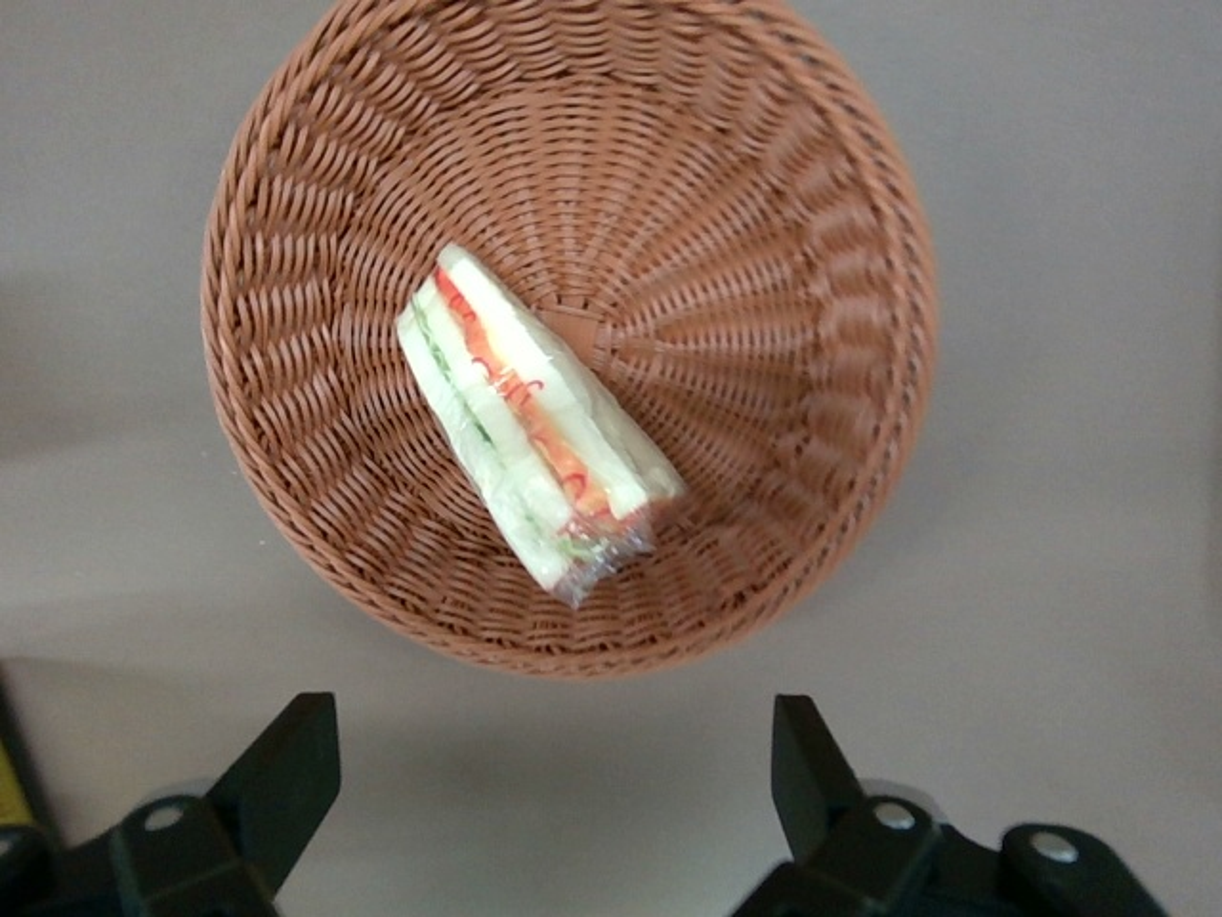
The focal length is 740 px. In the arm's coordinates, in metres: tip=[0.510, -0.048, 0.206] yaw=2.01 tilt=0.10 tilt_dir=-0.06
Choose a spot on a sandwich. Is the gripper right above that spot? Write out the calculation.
Sandwich: pixel (537, 430)
Spot straight below the gripper: (589, 566)
Gap right in the image ~ -0.020 m
Gap up in the image ~ 0.040 m
Image right, in the arm's axes = (cos(yaw), sin(yaw)) = (cos(2.01), sin(2.01)) = (-0.425, 0.905)
Image up, in the arm's axes = (-sin(yaw), cos(yaw)) = (-0.905, -0.425)
Move = gap right * image right + gap up * image up = -0.020 * (-0.425, 0.905) + 0.040 * (-0.905, -0.425) = (-0.028, -0.035) m
Target = tip + move = (0.510, -0.048) + (-0.028, -0.035) = (0.482, -0.083) m
Distance to move = sqrt((-0.028)**2 + (-0.035)**2) = 0.045 m
Lined up (within 0.02 m)? 0.045 >= 0.02, so no
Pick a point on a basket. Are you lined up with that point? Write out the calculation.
Basket: pixel (764, 251)
Spot straight below the gripper: (589, 566)
Gap right in the image ~ 0.069 m
Gap up in the image ~ 0.102 m
Image right, in the arm's axes = (cos(yaw), sin(yaw)) = (cos(2.01), sin(2.01)) = (-0.425, 0.905)
Image up, in the arm's axes = (-sin(yaw), cos(yaw)) = (-0.905, -0.425)
Move = gap right * image right + gap up * image up = 0.069 * (-0.425, 0.905) + 0.102 * (-0.905, -0.425) = (-0.122, 0.019) m
Target = tip + move = (0.510, -0.048) + (-0.122, 0.019) = (0.388, -0.029) m
Distance to move = sqrt((-0.122)**2 + 0.019**2) = 0.123 m
Lined up (within 0.02 m)? 0.123 >= 0.02, so no
